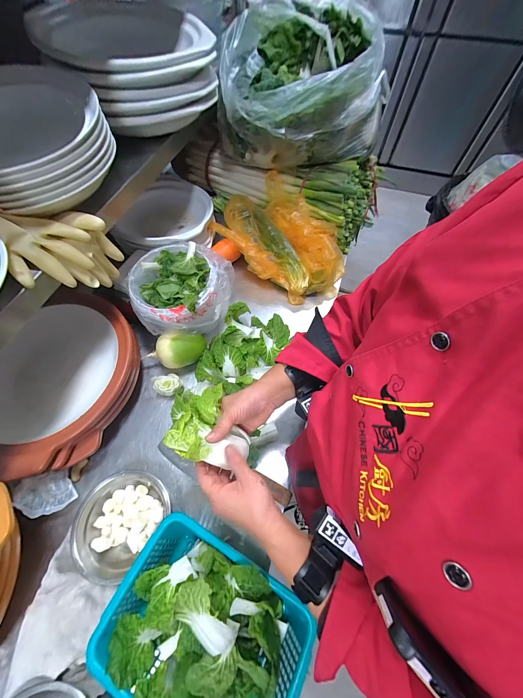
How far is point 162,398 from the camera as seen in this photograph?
0.66m

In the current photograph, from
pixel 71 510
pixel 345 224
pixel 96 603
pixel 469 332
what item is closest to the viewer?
pixel 469 332

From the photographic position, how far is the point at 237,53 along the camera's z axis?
68.7cm

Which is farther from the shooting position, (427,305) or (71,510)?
(71,510)

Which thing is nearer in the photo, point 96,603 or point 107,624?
point 107,624

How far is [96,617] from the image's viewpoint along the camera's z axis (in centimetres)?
44.5

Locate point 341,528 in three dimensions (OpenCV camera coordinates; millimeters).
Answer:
(96, 216, 315)

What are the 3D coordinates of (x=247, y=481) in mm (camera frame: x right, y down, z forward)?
(-18, 177, 350)

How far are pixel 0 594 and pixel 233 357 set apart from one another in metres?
0.60

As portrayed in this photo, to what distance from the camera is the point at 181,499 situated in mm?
558

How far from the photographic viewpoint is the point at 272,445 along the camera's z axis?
0.61 m

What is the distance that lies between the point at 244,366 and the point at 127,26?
826mm

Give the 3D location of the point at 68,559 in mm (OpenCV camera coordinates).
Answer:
(-348, 378, 473)

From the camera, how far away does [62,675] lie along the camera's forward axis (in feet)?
1.31

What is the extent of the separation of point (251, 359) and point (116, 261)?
0.37 m

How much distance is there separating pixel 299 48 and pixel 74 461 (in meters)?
1.22

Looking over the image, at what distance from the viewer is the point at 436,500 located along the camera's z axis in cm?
16.3

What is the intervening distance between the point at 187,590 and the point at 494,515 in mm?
419

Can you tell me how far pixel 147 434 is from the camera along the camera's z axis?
2.052 feet

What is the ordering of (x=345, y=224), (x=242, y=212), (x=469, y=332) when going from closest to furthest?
(x=469, y=332)
(x=242, y=212)
(x=345, y=224)

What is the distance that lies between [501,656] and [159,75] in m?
0.83

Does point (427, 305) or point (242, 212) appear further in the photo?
point (242, 212)

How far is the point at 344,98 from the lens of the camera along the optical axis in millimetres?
657
